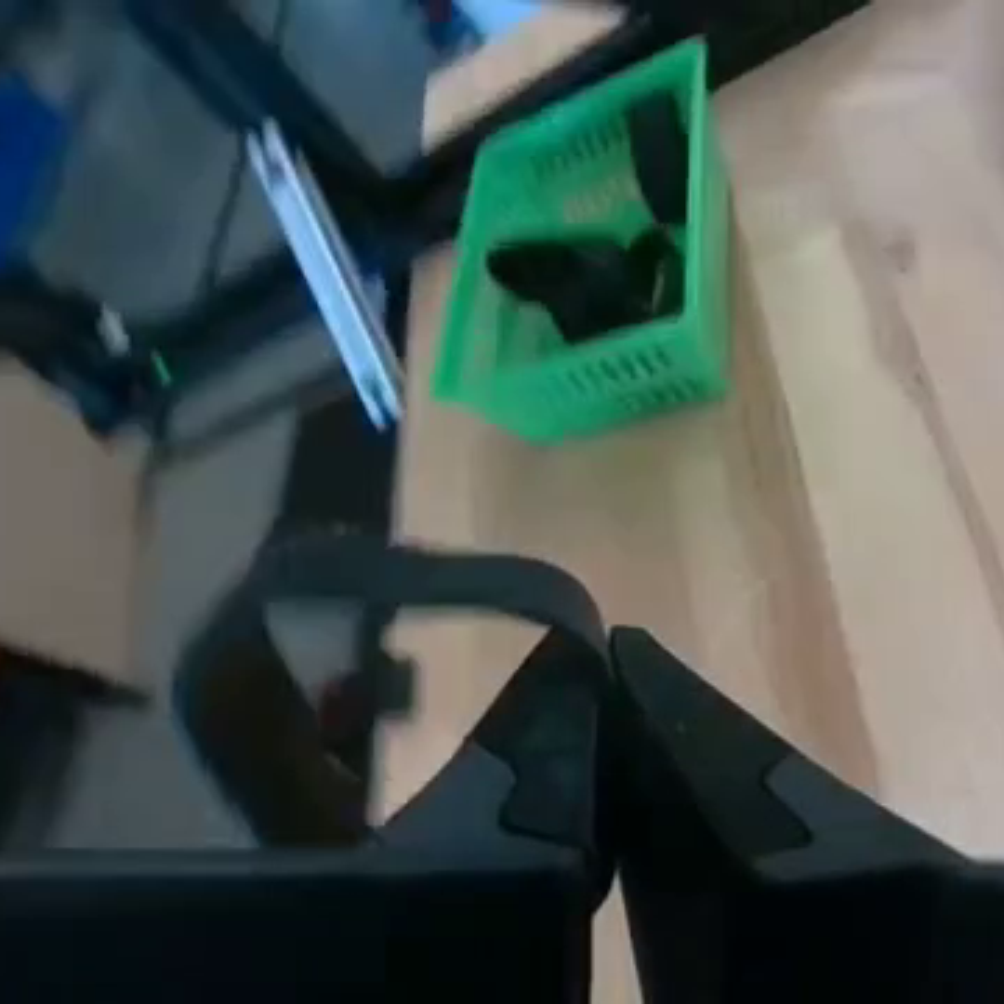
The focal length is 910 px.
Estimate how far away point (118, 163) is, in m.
3.654
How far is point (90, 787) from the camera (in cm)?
195.0
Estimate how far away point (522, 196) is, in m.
0.426
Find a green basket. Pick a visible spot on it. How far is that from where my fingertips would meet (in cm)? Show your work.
Where the fingertips would meet: at (608, 665), depth ≈ 10.9 cm
Green basket: at (553, 182), depth ≈ 42.8 cm
Forward = object depth − fingertip depth = 42.8 − 10.9 = 31.9 cm
Right of the fingertips ≈ 0.5 cm
Down from the fingertips ≈ -17.4 cm
Distance = √(forward² + right² + down²) = √(31.9² + 0.5² + (-17.4)²) = 36.3 cm
